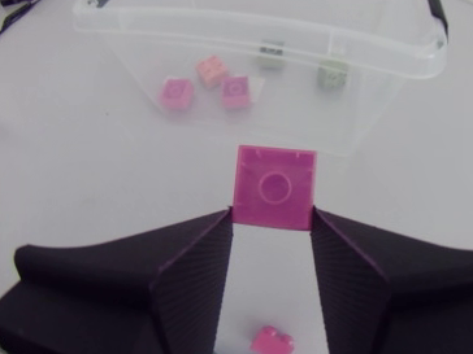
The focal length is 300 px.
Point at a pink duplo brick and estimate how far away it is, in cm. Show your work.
Location: (273, 186)
Opposite edges: (270, 227), (277, 148)
Apparent size = √((277 - 270)² + (227 - 148)²) = 79 px
Actual size ≈ 3.0 cm
Distance = focal length × actual size / apparent size = 300 × 3.0 / 79 = 11.4 cm
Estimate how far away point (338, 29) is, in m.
0.153
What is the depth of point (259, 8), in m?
0.336
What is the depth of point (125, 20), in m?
0.176
